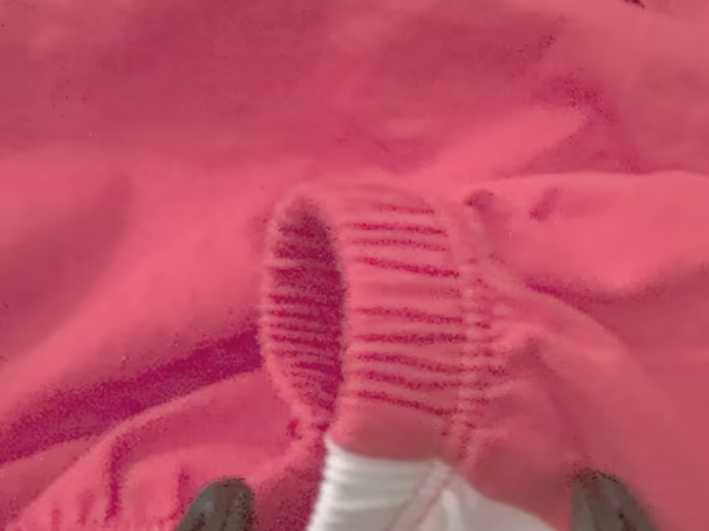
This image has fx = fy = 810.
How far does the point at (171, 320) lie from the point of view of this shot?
136 millimeters

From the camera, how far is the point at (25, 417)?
130 millimeters

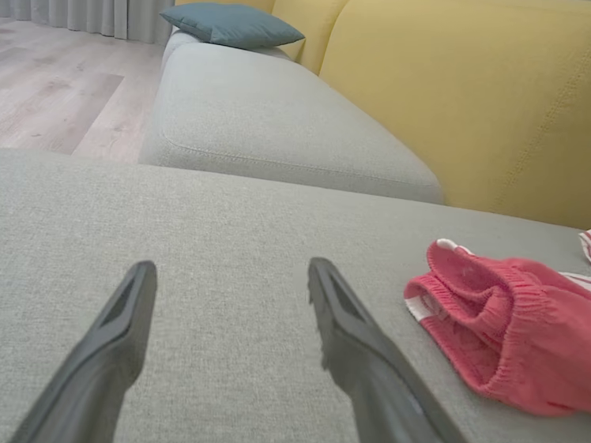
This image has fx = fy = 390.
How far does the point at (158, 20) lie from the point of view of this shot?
3236 millimeters

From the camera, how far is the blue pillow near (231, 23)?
1578 millimeters

